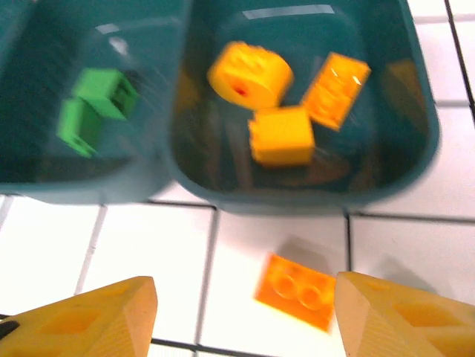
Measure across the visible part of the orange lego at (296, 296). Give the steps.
Physical size ≈ 3.0 cm
Edges: (290, 315), (308, 267)
Apparent size = √((308 − 290)² + (315 − 267)²) = 51 px
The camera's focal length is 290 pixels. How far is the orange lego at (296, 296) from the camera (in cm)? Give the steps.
Depth = focal length × physical size ÷ apparent size = 290 × 3.0 ÷ 51 = 17.1 cm
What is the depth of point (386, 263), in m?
0.198
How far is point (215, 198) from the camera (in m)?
0.164
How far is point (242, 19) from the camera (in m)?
0.301
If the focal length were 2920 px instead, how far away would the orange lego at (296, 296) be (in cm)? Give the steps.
Depth = focal length × physical size ÷ apparent size = 2920 × 3.0 ÷ 51 = 171.8 cm
